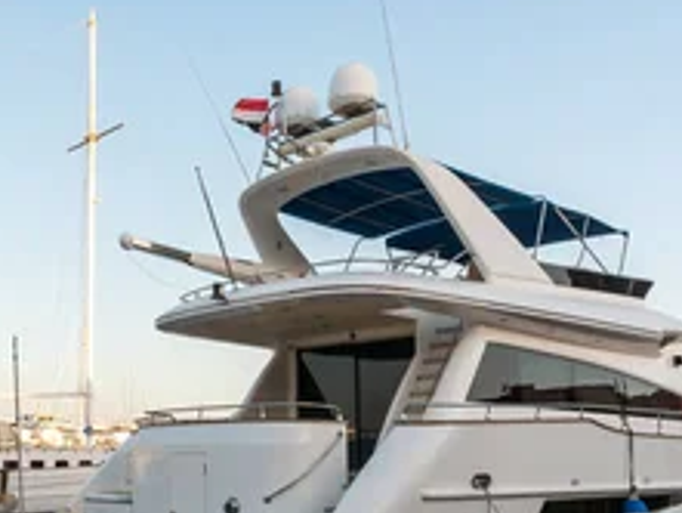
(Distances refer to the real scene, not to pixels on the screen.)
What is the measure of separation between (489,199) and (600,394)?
3.10m

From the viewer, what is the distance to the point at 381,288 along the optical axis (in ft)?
28.5

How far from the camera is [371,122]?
11.7m

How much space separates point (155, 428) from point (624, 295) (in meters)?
6.93

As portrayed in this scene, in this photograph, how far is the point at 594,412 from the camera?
10.00 metres

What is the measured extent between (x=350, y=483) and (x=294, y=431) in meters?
0.86

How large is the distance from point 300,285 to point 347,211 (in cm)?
355

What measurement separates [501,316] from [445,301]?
0.83 metres

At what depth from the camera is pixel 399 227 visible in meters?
13.0

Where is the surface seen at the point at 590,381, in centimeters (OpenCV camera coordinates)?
(289, 148, 1048)

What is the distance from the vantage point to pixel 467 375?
9186 millimetres

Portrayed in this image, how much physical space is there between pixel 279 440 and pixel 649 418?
4822 millimetres

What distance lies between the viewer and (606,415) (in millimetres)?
10075

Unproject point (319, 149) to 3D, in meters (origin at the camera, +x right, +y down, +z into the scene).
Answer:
(-0.28, -1.32, 11.97)

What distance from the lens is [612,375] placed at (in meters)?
10.7

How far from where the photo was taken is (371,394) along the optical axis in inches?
429

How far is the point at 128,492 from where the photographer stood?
9.84 metres

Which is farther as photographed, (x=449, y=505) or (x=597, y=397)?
(x=597, y=397)

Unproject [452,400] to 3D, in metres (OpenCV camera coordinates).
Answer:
(1.10, 1.45, 8.94)
